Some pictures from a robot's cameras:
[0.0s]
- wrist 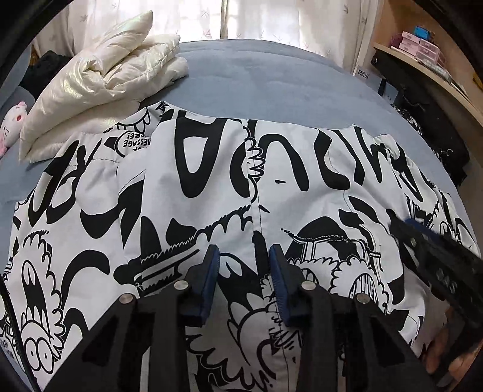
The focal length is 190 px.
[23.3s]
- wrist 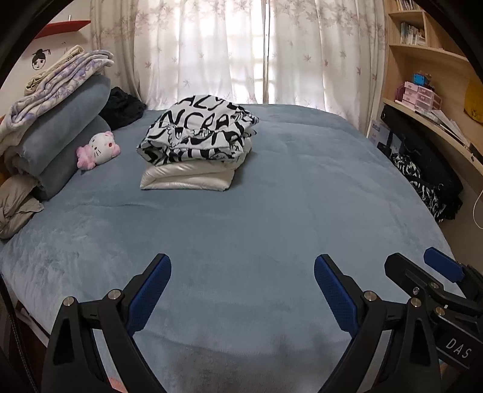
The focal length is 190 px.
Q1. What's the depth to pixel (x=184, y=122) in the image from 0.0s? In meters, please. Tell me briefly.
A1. Pixel (x=184, y=122) in the image from 0.0s sits about 0.14 m away.

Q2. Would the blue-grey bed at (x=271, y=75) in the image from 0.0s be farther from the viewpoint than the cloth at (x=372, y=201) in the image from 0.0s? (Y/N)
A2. Y

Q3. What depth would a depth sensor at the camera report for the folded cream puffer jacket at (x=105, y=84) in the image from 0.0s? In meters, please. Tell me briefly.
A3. Approximately 0.16 m.

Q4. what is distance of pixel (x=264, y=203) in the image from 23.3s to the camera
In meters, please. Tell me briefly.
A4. Depth: 0.46 m.

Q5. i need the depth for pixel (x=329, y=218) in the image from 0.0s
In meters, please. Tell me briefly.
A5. 0.12 m.

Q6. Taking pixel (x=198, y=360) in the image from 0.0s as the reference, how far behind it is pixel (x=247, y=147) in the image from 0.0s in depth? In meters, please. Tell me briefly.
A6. Estimated 0.08 m.

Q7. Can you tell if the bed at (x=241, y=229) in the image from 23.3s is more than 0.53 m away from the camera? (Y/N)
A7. N

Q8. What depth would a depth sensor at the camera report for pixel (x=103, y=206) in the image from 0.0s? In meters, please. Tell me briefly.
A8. I'd estimate 0.12 m.

